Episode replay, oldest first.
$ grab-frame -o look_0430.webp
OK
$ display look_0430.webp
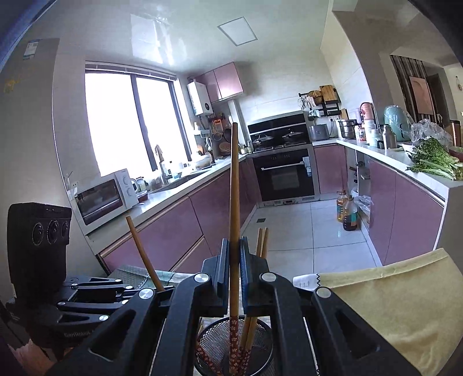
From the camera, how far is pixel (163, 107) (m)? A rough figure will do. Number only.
1.9

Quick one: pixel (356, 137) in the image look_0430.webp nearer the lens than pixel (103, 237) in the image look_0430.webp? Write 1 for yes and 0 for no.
0

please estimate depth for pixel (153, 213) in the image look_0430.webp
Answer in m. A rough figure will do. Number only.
0.9

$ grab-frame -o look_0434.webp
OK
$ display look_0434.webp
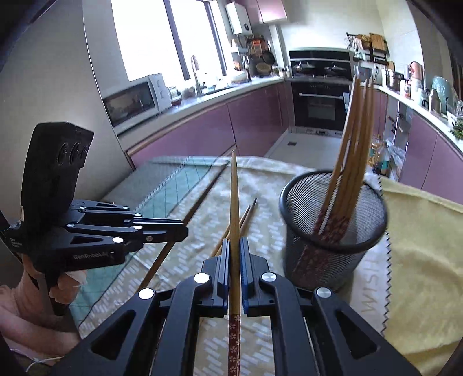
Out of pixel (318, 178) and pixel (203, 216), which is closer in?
pixel (318, 178)

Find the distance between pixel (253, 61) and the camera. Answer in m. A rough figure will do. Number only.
2.0

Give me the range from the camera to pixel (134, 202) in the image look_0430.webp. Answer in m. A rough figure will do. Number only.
1.0

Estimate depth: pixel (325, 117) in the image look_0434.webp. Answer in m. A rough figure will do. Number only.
1.8

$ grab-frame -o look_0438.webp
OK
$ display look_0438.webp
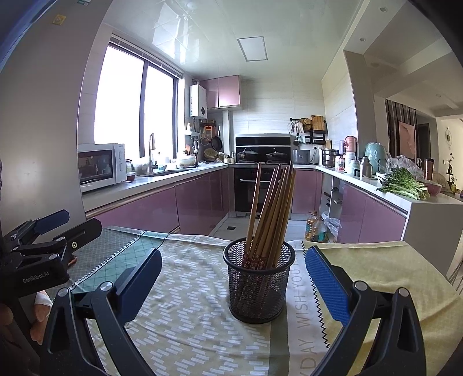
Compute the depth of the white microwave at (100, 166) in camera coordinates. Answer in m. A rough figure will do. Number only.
0.8

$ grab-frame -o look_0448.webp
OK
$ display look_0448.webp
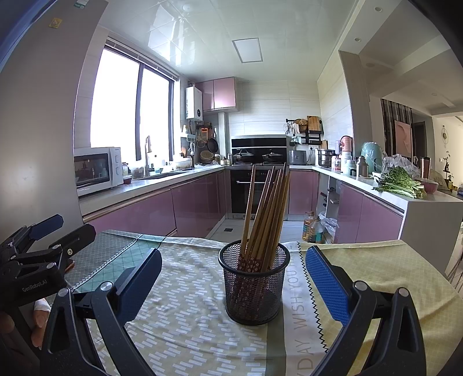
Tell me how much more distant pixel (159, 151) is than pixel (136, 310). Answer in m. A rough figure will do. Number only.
2.1

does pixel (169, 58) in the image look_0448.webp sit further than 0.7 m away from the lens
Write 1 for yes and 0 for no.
1

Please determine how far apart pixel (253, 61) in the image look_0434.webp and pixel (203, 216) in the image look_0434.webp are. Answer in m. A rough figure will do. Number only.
2.6

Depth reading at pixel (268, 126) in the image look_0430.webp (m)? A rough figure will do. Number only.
2.4

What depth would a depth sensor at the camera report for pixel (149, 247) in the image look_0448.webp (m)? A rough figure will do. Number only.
0.4

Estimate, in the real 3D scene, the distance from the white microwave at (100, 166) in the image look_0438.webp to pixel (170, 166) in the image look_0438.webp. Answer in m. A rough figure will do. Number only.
1.2

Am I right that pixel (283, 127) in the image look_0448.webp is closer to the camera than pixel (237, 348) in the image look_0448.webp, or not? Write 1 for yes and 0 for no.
0

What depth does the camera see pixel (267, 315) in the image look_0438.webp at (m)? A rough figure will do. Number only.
0.2

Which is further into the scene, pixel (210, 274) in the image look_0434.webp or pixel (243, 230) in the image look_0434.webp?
pixel (243, 230) in the image look_0434.webp

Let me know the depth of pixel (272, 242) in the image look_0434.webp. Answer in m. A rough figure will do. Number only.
0.2

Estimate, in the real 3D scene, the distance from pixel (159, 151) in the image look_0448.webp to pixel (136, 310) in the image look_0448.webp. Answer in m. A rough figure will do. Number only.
2.3

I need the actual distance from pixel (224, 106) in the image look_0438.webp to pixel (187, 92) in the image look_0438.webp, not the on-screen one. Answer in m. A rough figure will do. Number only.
0.6

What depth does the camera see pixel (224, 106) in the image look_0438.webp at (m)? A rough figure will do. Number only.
2.5

